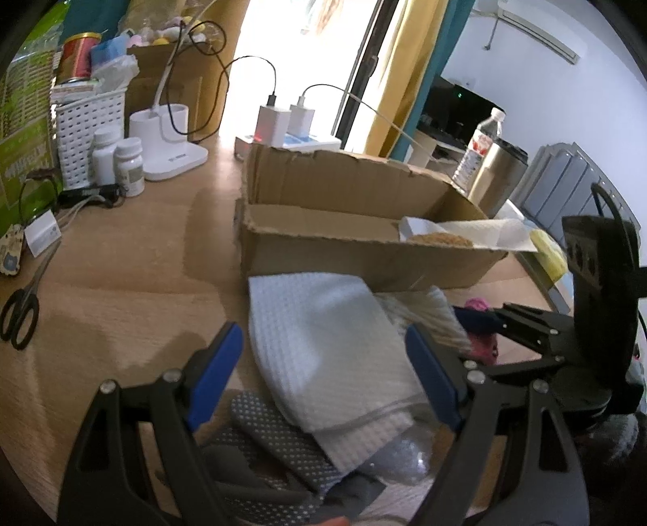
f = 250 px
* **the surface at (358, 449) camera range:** 3.5 inches
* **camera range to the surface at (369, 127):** 36.1 inches
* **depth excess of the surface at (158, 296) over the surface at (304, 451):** 2.3 inches
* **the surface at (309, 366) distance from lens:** 4.7 inches
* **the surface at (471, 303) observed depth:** 7.9 inches
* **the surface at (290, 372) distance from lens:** 4.5 inches
